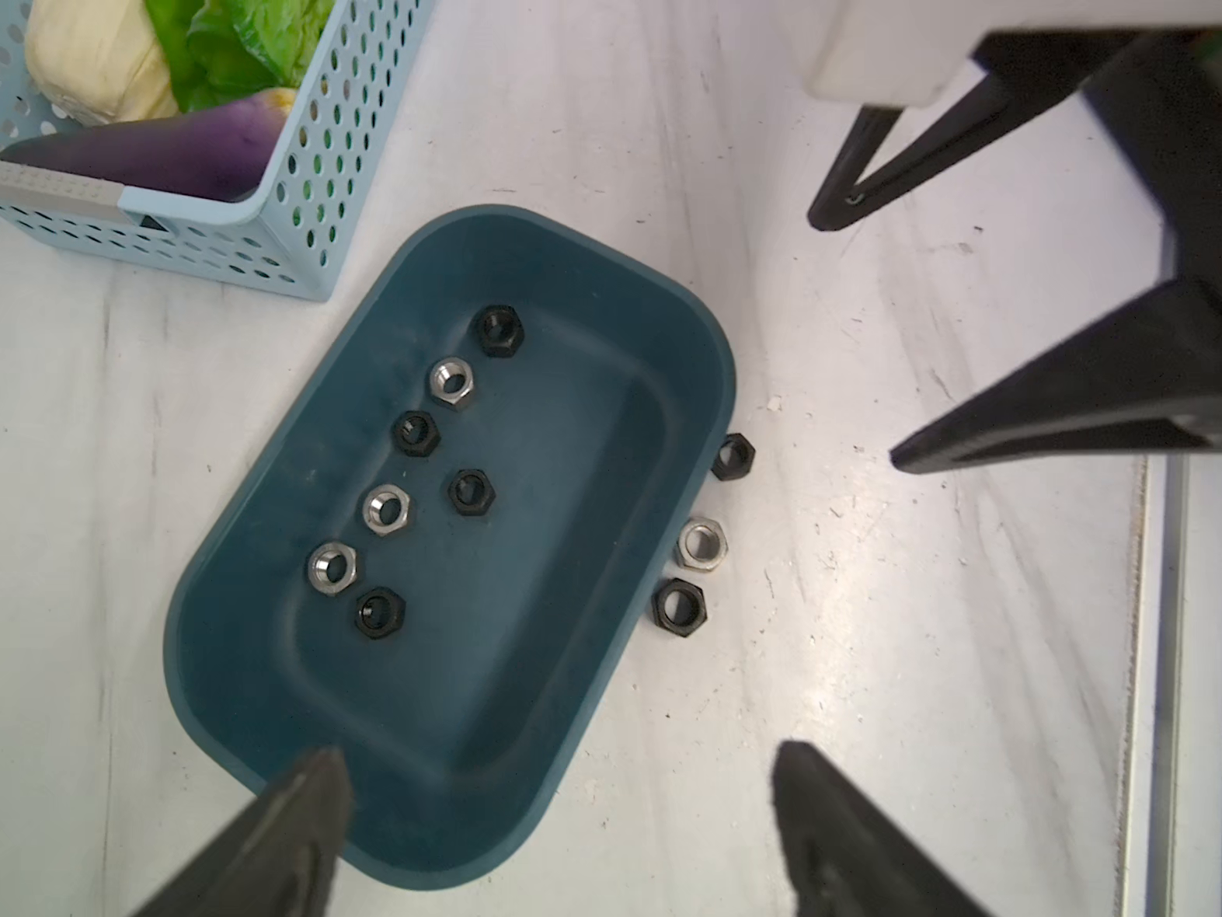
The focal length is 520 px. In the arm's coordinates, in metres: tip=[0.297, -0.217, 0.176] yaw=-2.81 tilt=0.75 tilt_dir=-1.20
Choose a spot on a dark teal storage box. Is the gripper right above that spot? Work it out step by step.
Dark teal storage box: at (499, 693)
Where the gripper would land: (548, 678)
Gap right in the image ≈ -0.023 m
Gap up in the image ≈ -0.007 m
Image right, in the arm's axes = (cos(yaw), sin(yaw)) = (cos(-2.81), sin(-2.81)) = (-0.946, -0.326)
Image up, in the arm's axes = (-sin(yaw), cos(yaw)) = (0.326, -0.946)
Move = gap right * image right + gap up * image up = -0.023 * (-0.946, -0.326) + (-0.007) * (0.326, -0.946) = (0.019, 0.014) m
Goal = tip + move = (0.297, -0.217) + (0.019, 0.014) = (0.316, -0.203) m
Length of the move = sqrt(0.019^2 + 0.014^2) = 0.024 m
Lined up (within 0.02 m)? 0.024 >= 0.02, so no
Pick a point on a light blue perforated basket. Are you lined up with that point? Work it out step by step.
Light blue perforated basket: at (95, 207)
Where the gripper would land: (548, 678)
Gap right in the image ≈ -0.195 m
Gap up in the image ≈ 0.187 m
Image right, in the arm's axes = (cos(yaw), sin(yaw)) = (cos(-2.81), sin(-2.81)) = (-0.946, -0.326)
Image up, in the arm's axes = (-sin(yaw), cos(yaw)) = (0.326, -0.946)
Move = gap right * image right + gap up * image up = -0.195 * (-0.946, -0.326) + 0.187 * (0.326, -0.946) = (0.245, -0.113) m
Goal = tip + move = (0.297, -0.217) + (0.245, -0.113) = (0.542, -0.330) m
Length of the move = sqrt(0.245^2 + (-0.113)^2) = 0.270 m
Lined up (within 0.02 m)? 0.270 >= 0.02, so no
